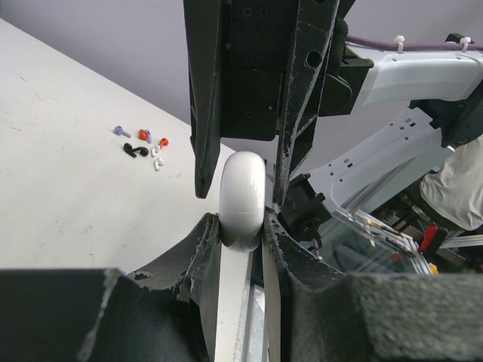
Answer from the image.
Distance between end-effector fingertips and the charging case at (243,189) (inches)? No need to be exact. 1 in
